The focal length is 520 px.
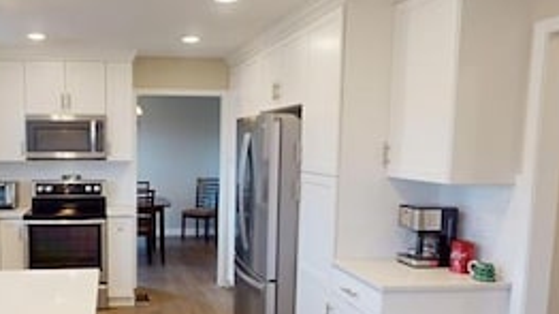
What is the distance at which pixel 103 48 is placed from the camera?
4290mm

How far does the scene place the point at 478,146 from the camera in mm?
2629

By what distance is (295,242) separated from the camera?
359cm

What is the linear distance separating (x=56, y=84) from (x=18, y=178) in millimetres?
1024

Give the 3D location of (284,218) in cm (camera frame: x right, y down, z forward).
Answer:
(-1, 42, 357)

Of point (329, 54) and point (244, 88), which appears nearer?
point (329, 54)

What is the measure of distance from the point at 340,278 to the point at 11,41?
3.10 meters

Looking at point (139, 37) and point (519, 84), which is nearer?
point (519, 84)

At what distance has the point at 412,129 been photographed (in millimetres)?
2878

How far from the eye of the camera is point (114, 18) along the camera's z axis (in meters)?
3.32

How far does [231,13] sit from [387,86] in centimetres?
109

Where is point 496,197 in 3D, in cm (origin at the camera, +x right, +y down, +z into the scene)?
(97, 21, 281)

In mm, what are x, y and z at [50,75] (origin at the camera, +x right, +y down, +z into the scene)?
(-2062, -735, 4347)

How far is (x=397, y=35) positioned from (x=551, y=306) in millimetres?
1517

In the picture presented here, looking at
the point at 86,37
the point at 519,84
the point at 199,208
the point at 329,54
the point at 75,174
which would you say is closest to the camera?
the point at 519,84

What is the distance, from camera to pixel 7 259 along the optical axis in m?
4.00

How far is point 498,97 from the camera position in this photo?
264 centimetres

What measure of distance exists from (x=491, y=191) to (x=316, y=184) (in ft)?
3.00

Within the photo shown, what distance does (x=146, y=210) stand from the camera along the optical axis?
6349 millimetres

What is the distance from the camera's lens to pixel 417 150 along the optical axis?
283 cm

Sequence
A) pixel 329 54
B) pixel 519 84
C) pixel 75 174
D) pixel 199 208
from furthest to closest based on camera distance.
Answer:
pixel 199 208 → pixel 75 174 → pixel 329 54 → pixel 519 84

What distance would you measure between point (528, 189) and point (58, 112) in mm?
3546

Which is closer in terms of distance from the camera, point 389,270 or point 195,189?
point 389,270
